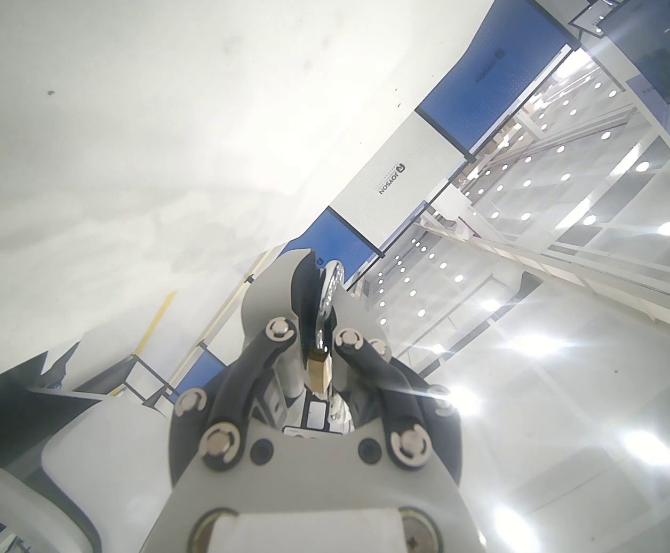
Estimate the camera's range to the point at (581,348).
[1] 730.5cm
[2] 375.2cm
2
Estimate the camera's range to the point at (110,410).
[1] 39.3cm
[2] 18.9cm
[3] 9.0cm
1
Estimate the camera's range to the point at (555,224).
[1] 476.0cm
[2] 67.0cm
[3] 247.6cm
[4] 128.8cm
1
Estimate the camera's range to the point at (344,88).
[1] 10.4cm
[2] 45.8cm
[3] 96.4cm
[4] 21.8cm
4
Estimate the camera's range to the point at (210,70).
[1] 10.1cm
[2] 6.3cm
1
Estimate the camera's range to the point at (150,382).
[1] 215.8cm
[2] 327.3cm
2
